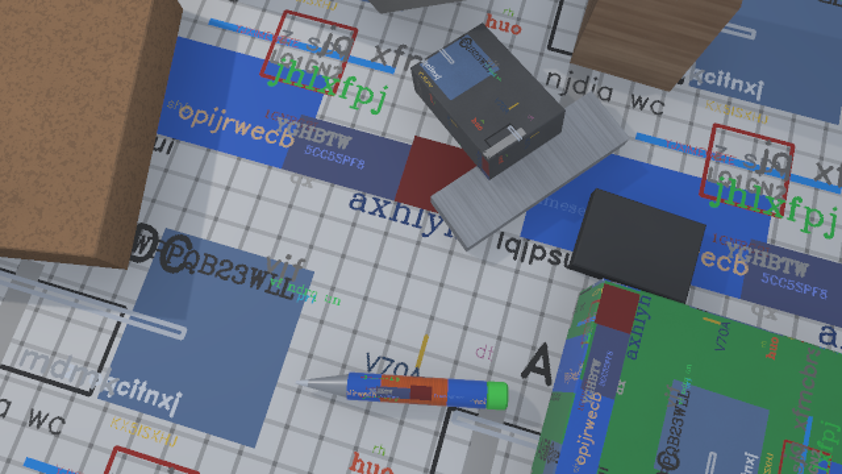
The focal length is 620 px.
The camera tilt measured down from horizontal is 77 deg.
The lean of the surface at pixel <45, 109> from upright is 90 deg.
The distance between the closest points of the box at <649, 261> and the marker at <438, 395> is 7cm.
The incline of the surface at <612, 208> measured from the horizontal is 0 deg.
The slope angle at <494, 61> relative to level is 10 deg.
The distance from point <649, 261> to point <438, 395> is 13cm.
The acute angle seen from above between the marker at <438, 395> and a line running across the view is 4 deg.
